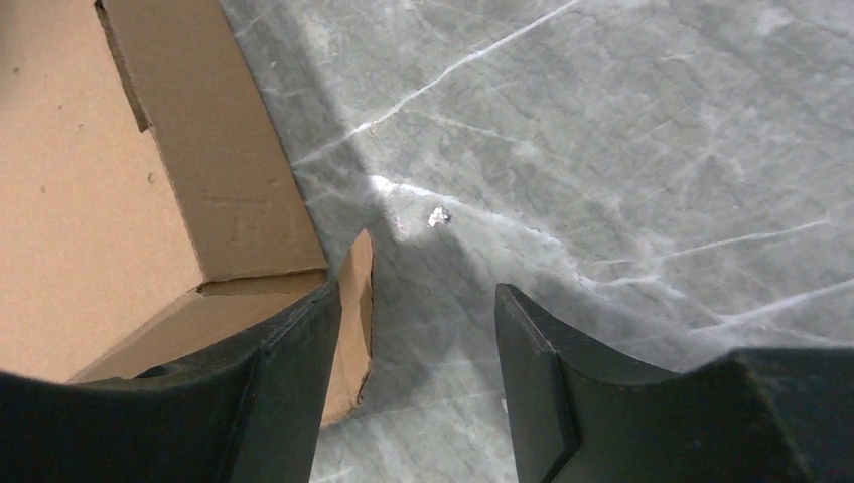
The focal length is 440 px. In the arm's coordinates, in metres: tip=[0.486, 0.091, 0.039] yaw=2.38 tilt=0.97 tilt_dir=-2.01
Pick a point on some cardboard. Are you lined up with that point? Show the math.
Cardboard: at (161, 251)
Where the gripper would land if it went straight down: (448, 288)
Error right in the image ≈ -0.076 m
Error up in the image ≈ 0.015 m
Image right, in the arm's axes = (cos(yaw), sin(yaw)) = (cos(2.38), sin(2.38)) = (-0.724, 0.690)
Image up, in the arm's axes = (-sin(yaw), cos(yaw)) = (-0.690, -0.724)
Move = error right · image right + error up · image up = -0.076 · (-0.724, 0.690) + 0.015 · (-0.690, -0.724) = (0.045, -0.063) m
New position = tip + move = (0.486, 0.091) + (0.045, -0.063) = (0.531, 0.028) m
Length of the move = √(0.045² + (-0.063)²) = 0.077 m
Lined up (within 0.02 m)? 0.077 ≥ 0.02, so no
